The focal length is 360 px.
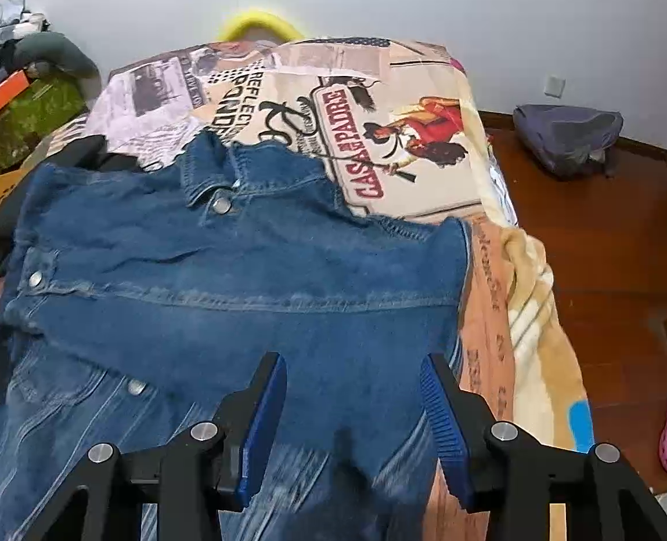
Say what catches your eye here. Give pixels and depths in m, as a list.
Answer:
- grey bag (569,135): 1.048 m
- printed newspaper-style bedspread (390,123): 0.531 m
- blue denim jacket (239,273): 0.316 m

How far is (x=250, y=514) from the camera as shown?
15.9 cm

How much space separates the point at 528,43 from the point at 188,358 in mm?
1553

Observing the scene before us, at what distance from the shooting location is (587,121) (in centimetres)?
102.1

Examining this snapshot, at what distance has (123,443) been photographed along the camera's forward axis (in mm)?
212

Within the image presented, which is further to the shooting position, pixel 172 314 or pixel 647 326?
pixel 647 326

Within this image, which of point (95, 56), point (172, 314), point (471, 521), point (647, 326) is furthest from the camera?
point (95, 56)

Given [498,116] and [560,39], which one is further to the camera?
[498,116]

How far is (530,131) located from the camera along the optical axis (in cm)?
112.2

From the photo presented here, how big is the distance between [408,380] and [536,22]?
1.49 m

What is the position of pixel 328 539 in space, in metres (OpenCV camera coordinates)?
(-0.004, 0.138, 0.146)

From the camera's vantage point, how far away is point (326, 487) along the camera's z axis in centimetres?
16.7

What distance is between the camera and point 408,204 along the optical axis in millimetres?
433

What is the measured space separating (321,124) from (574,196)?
108.7cm

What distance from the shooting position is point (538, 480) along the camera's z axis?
54mm

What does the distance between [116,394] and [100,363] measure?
1.60 inches

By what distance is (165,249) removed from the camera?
0.33 m

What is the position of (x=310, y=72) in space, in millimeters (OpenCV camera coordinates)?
(-44, -354, 570)
